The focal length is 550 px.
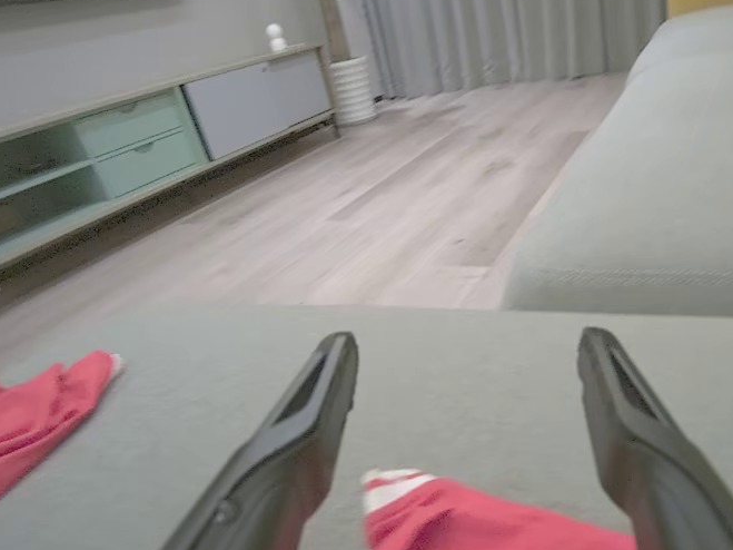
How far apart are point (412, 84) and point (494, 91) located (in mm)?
703

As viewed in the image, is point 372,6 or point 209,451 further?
point 372,6

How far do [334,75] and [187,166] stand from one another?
1.225m

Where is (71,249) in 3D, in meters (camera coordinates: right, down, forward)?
(-1.150, -0.094, 2.381)

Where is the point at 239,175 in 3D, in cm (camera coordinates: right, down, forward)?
(-61.7, -49.2, 290.3)

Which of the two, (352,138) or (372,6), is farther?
(372,6)

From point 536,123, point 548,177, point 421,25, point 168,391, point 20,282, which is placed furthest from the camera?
point 421,25

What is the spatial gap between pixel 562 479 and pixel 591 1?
352.1cm

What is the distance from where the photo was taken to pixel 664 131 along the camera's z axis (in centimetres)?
73.2

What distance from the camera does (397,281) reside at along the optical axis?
1.370m

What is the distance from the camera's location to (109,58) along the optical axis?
8.161 feet

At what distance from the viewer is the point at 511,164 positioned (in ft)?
6.530

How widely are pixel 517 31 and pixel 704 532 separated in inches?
149.37

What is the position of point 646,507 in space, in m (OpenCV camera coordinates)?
(0.038, 0.032, 0.069)

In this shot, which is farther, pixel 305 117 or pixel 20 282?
pixel 305 117

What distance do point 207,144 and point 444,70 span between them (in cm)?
196.6

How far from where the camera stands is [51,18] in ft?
7.541

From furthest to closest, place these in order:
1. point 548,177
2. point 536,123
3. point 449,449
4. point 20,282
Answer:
point 536,123
point 20,282
point 548,177
point 449,449

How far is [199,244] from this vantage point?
2.036 meters

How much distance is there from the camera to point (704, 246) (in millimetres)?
466

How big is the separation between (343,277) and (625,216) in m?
0.993

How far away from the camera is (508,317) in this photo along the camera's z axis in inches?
16.15

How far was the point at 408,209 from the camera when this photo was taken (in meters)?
1.830
